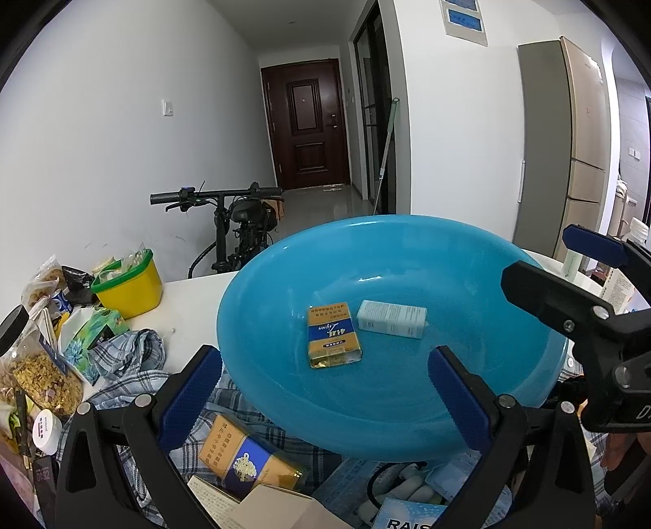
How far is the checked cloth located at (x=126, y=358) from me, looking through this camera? That's 24.1 centimetres.
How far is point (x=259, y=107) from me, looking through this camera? That's 284.3 centimetres.
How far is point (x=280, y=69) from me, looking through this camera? That's 284.5 centimetres.
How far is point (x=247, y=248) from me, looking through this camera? That's 129.6 centimetres.
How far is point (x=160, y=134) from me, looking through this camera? That's 84.2 centimetres.
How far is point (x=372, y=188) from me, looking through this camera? That's 290.5 centimetres.
